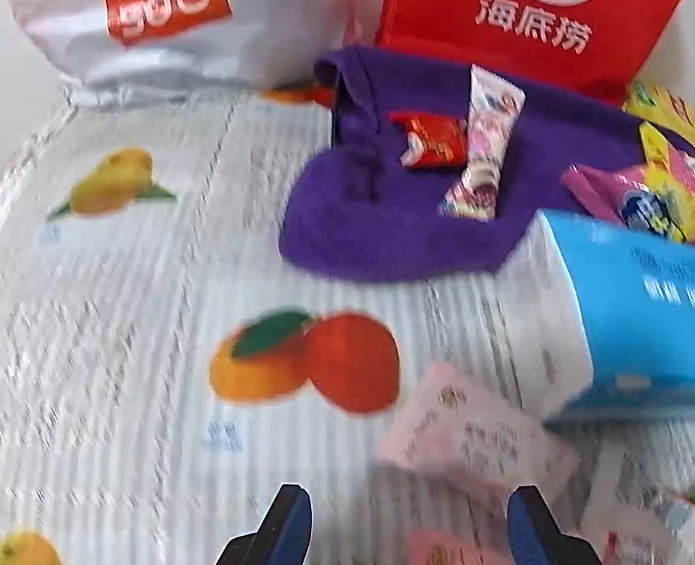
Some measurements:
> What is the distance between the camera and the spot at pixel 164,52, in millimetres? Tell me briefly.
299mm, roughly.
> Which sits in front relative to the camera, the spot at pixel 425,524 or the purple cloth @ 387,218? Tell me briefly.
the spot at pixel 425,524
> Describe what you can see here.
A robot gripper is over a table covered with a fruit-patterned tablecloth, with small wrapped packets, a folded cloth, a blue and white box and some bags on it.
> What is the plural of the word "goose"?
The plural of "goose" is "geese".
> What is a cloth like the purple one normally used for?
It is normally used for wiping or drying things.
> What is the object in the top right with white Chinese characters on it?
It is a red bag with white Chinese writing.
